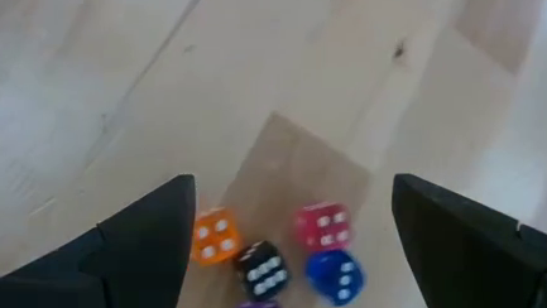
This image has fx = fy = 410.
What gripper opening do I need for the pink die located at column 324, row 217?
2 centimetres
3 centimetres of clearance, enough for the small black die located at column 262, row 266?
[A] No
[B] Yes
B
